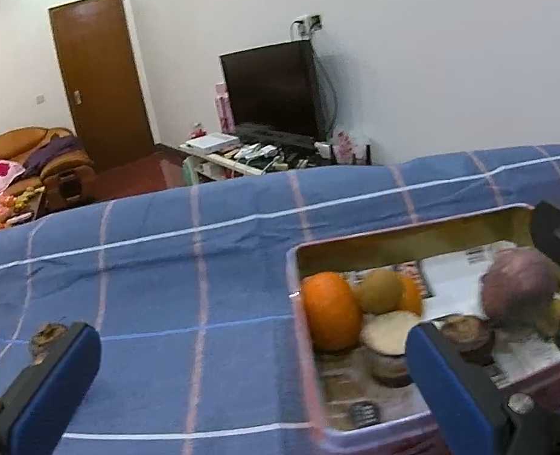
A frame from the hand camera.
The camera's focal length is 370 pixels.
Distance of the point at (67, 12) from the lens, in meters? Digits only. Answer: 3.17
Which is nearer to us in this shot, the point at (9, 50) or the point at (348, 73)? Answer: point at (348, 73)
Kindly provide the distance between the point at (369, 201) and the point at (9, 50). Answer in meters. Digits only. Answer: 4.41
